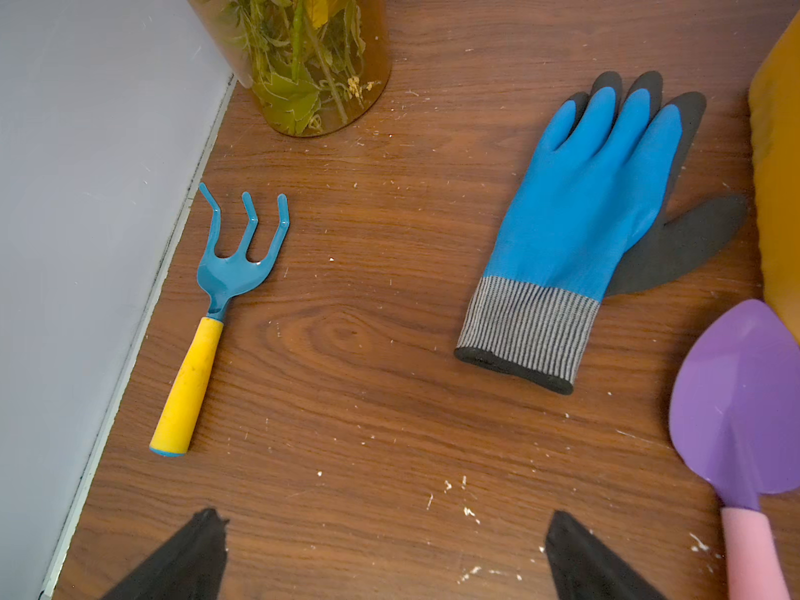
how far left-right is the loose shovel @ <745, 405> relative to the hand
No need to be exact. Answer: right by 21 cm
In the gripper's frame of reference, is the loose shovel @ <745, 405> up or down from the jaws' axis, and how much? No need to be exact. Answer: down by 4 cm
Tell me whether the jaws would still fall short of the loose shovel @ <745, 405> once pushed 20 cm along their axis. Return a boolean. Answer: false
